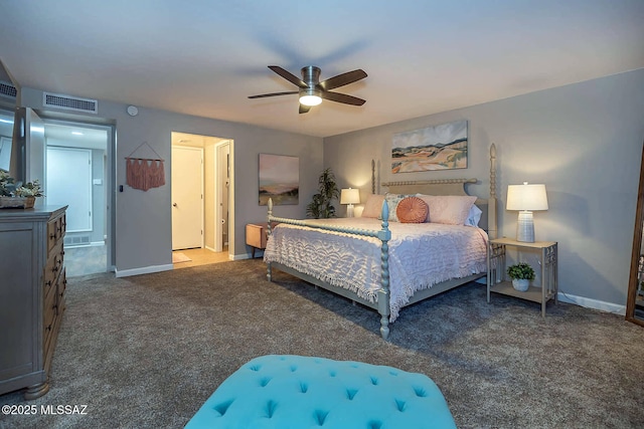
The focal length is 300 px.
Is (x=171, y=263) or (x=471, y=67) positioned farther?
(x=171, y=263)

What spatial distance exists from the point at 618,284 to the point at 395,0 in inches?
134

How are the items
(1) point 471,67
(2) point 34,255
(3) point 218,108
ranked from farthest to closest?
(3) point 218,108 → (1) point 471,67 → (2) point 34,255

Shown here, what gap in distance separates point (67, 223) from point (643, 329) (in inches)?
362

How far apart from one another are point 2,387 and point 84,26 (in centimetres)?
237

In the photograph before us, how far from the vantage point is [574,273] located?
3.25 metres

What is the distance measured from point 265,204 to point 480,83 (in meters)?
3.87

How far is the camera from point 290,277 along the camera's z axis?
422cm

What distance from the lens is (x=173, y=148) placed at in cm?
609

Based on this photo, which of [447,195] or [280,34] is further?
[447,195]

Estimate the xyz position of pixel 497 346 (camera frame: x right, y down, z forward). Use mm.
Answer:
(1359, 1020, 2326)

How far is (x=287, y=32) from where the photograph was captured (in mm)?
2262

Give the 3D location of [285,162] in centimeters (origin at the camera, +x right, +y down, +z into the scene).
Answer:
(-71, -101, 581)

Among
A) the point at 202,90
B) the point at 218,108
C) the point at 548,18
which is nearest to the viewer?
the point at 548,18

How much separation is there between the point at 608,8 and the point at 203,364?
3.56 metres

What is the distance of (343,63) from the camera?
2781 mm

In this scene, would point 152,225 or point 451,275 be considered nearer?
point 451,275

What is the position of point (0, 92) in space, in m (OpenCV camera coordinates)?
(-2.85, -1.08, 2.66)

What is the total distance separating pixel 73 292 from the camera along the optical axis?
353 centimetres

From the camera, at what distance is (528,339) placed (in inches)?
95.9

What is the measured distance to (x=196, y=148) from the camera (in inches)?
251

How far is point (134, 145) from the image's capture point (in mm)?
4258

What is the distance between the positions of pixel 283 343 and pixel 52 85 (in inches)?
152
